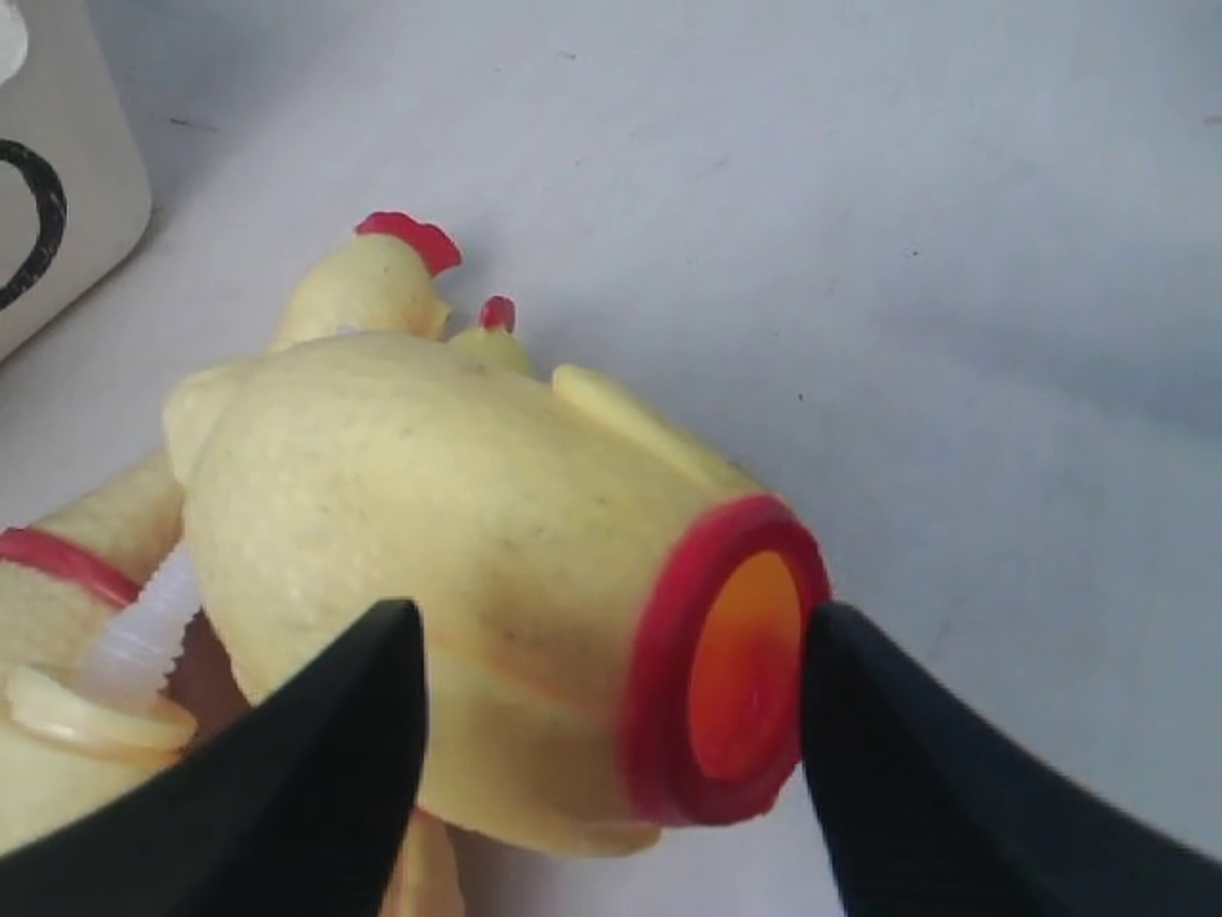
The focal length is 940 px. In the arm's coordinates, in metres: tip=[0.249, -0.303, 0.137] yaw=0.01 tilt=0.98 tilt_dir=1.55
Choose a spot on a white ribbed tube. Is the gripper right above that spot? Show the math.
White ribbed tube: at (134, 654)
Going straight down, the gripper lands at: (611, 720)
Gap right in the picture ≈ -0.099 m
Gap up in the picture ≈ 0.033 m
Picture right, in the arm's axes = (cos(yaw), sin(yaw)) = (cos(0.01), sin(0.01)) = (1.000, 0.010)
Picture up, in the arm's axes = (-sin(yaw), cos(yaw)) = (-0.010, 1.000)
Move = gap right * picture right + gap up * picture up = -0.099 * (1.000, 0.010) + 0.033 * (-0.010, 1.000) = (-0.099, 0.032) m
New position = tip + move = (0.249, -0.303) + (-0.099, 0.032) = (0.150, -0.271) m
Distance to move = sqrt((-0.099)^2 + 0.032^2) = 0.104 m
Lined up (within 0.02 m)? 0.104 >= 0.02, so no
